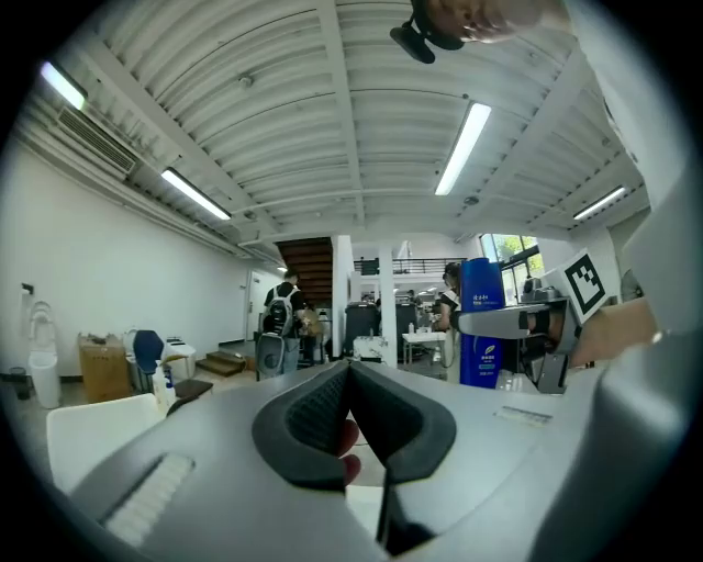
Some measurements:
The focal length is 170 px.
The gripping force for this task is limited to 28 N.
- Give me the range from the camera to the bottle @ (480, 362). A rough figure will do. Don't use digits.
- fourteen centimetres
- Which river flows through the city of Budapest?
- The Danube
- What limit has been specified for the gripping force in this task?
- The gripping force is limited to 28 N.
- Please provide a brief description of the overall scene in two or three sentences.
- The photograph shows a spacious indoor room with white walls, a corrugated ceiling and long strip lights, viewed through a wide-angle lens. Dark gripper jaws occupy the foreground, and a blue bottle is held by another gripper on the right. Several people, a staircase and assorted furnishings are visible in the background.
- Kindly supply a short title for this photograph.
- Gripper View of a Busy Workspace
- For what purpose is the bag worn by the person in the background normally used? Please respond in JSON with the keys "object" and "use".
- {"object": "backpack", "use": "carrying personal belongings on the back"}
